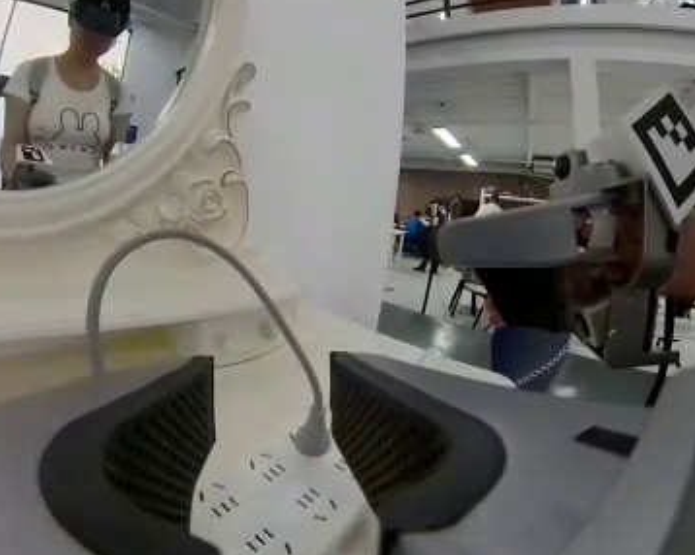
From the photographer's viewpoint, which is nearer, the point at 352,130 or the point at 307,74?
the point at 307,74

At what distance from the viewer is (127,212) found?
27.5 centimetres

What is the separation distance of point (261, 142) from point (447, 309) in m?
3.613

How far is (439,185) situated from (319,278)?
5.937 metres

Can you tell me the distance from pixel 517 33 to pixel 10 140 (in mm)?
3393

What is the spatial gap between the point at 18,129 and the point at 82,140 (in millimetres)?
77

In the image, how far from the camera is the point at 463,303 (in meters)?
3.851

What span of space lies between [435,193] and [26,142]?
639.9 centimetres

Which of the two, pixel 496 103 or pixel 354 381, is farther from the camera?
pixel 496 103

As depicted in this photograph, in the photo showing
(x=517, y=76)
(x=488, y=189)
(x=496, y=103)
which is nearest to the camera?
(x=517, y=76)

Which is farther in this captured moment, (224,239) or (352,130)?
(352,130)

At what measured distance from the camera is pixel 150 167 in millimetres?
275

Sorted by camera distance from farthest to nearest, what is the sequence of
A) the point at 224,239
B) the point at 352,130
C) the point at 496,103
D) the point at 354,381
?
the point at 496,103
the point at 352,130
the point at 224,239
the point at 354,381

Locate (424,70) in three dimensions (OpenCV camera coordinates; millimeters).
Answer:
(920, -2092, 2625)

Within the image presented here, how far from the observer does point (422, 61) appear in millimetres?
2572

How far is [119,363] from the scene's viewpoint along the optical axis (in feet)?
0.902

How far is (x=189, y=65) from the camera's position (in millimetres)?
291

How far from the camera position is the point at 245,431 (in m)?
0.250

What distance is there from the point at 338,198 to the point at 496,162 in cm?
617.2

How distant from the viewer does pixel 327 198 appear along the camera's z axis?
64.1 cm

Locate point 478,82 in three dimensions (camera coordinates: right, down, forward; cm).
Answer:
(161.6, -209.2, 284.7)

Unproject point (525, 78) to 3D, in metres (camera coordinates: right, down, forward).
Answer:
(1.997, -1.919, 2.523)

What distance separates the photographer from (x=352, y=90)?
633 millimetres
